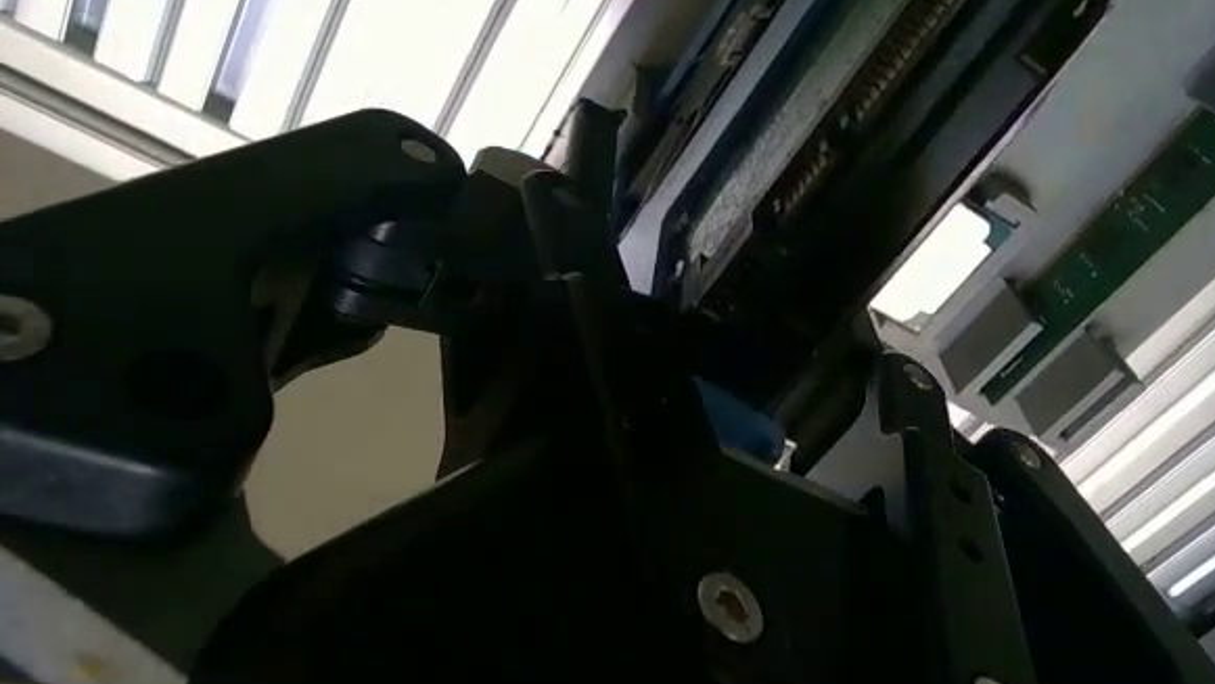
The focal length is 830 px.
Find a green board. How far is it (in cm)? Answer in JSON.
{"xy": [1209, 151], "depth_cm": 22.7}
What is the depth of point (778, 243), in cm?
9.8
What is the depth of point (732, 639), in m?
0.064
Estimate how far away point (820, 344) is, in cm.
10.2
